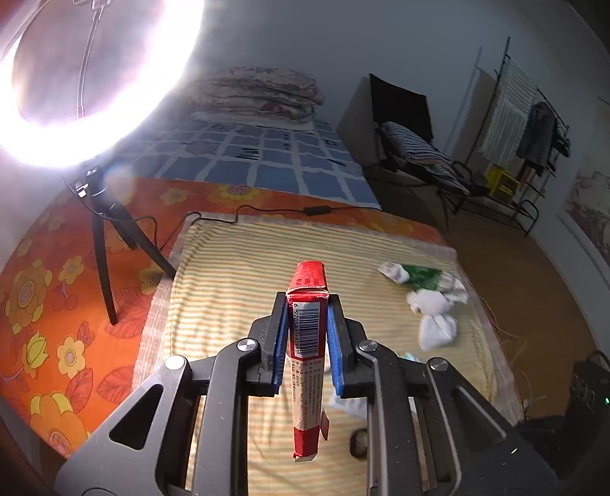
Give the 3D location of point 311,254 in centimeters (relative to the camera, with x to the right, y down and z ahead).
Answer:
(1.0, 2.3, 41.8)

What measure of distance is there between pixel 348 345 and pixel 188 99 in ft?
4.313

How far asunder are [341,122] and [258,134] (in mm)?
887

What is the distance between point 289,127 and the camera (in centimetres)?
116.3

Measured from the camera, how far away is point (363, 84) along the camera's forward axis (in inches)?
56.51

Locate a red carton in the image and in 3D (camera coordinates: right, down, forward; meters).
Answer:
(307, 381), at (0.001, 0.076, 0.112)

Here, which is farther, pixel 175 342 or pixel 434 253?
pixel 434 253

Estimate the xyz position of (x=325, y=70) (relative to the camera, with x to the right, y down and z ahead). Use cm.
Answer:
(13.4, -121.2, 134.0)

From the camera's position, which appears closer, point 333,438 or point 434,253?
point 333,438

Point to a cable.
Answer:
[267, 210]

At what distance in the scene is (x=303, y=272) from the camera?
130mm

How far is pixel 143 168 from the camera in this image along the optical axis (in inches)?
23.38

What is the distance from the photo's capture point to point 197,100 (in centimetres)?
95.7

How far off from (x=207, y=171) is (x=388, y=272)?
576 mm

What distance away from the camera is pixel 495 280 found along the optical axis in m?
1.119

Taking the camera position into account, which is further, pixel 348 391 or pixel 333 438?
pixel 333 438

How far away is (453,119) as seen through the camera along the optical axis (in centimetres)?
161.9

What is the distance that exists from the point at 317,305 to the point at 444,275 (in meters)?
0.333

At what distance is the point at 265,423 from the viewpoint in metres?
0.201

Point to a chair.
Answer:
(411, 129)

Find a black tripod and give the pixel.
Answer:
[99,236]

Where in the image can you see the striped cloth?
[228,290]
